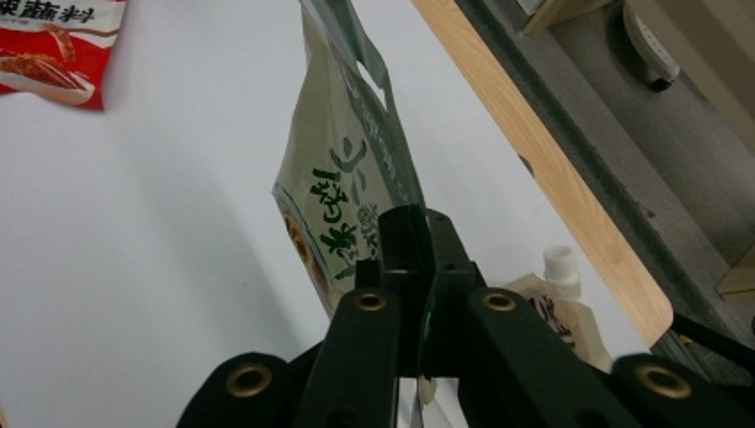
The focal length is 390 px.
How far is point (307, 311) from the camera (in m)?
0.32
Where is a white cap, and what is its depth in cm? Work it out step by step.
Location: (565, 289)
Edges: (545, 272), (577, 272)
Size in the image = 577 − 545 = 32 px
Real size ≈ 1.7 cm
Distance from the camera = focal length × real size / size in the image = 390 × 1.7 / 32 = 20.7 cm
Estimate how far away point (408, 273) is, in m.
0.08
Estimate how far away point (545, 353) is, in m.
0.06
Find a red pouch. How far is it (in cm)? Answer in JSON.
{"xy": [59, 32], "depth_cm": 32.7}
